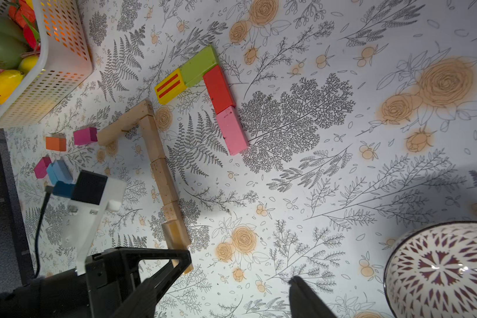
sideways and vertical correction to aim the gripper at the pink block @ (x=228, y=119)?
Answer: right by 9 mm / up by 29 mm
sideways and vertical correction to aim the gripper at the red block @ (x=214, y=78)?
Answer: left by 11 mm / up by 80 mm
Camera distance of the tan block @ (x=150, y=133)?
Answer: 347 mm
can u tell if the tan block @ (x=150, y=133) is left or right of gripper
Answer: left
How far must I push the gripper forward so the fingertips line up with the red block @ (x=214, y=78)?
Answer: 256 mm
